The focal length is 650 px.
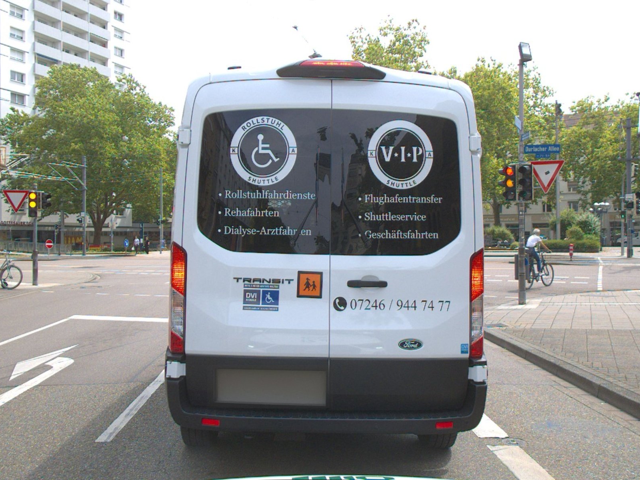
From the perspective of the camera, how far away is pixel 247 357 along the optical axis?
146 inches

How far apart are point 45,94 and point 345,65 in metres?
79.5

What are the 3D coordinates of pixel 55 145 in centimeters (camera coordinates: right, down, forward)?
(-3137, -1076, 7605)

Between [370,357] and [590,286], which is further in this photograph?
[590,286]

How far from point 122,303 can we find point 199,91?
42.3 feet

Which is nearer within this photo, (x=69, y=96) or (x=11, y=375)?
(x=11, y=375)

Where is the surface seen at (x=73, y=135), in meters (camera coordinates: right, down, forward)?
(-27.31, -11.03, 70.96)

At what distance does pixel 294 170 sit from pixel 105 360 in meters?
5.42

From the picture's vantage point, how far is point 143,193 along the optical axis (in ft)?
245

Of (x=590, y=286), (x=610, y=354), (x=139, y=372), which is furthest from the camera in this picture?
(x=590, y=286)

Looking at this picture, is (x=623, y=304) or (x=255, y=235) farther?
(x=623, y=304)

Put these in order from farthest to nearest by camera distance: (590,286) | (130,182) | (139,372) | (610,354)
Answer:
(130,182), (590,286), (610,354), (139,372)

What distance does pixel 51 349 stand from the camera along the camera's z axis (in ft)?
30.4

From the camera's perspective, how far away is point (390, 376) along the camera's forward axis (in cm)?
372

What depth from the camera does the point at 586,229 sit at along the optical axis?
58.4 metres

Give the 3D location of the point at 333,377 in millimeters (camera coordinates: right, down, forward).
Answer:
(78, 750, 3712)

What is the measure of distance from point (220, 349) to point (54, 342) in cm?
724

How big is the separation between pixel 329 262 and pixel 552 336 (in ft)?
22.2

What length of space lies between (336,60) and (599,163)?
77441 millimetres

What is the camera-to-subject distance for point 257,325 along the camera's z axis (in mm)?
3674

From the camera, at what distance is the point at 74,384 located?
688 centimetres

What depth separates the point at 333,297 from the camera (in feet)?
12.2

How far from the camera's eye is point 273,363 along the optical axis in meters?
3.69
